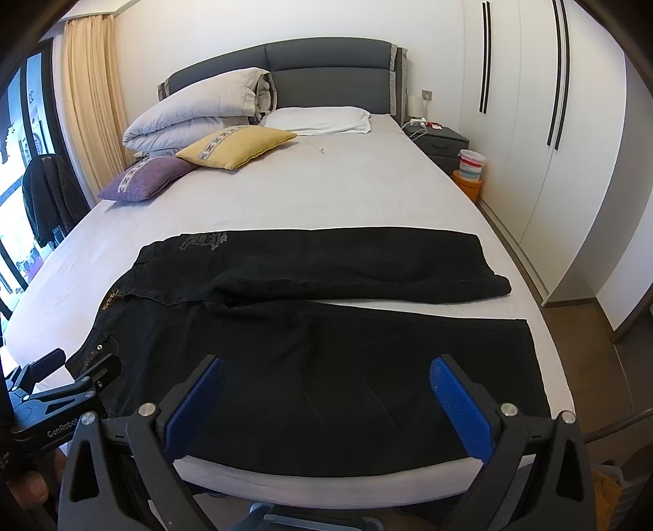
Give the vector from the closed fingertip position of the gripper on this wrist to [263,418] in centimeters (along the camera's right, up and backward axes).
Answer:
(-6.9, -11.2, -11.2)

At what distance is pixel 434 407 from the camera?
0.796 feet

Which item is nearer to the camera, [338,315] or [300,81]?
[338,315]

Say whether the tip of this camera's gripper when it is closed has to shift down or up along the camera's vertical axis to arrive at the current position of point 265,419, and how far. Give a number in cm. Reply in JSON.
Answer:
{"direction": "down", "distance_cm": 11.3}

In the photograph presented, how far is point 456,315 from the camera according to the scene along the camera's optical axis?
0.340 meters

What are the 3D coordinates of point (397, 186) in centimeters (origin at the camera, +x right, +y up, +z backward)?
(20.2, 27.4, -65.9)

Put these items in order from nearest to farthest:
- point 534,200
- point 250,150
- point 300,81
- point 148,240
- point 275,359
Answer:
point 275,359 < point 148,240 < point 250,150 < point 534,200 < point 300,81

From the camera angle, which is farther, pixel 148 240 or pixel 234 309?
pixel 148 240

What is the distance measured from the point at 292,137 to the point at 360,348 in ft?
3.471

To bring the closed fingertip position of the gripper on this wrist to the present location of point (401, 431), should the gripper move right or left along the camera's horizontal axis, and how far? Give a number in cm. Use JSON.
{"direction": "right", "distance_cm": 8.1}

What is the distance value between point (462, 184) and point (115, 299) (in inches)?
79.98

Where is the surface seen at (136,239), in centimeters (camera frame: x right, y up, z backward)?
(-52.3, 12.0, -54.3)

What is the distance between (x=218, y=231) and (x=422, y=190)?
55.1cm

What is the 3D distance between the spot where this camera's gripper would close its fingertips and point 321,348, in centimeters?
17.5

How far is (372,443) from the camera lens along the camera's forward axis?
22.3 cm

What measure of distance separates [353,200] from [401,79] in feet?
5.730

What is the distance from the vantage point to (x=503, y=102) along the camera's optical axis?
104.9 cm

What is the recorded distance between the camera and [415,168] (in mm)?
782

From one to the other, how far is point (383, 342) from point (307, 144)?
101.1 centimetres

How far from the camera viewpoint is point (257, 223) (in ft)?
1.762

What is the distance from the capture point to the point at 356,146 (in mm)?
973

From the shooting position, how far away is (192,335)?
30.6 centimetres

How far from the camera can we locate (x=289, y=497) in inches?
7.33

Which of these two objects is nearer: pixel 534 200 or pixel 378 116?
pixel 534 200

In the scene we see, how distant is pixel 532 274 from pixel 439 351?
1439 mm

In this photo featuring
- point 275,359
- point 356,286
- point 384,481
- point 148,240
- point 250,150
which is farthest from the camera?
point 250,150

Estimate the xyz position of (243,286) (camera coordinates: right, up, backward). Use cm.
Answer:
(-12.2, -0.5, -35.8)
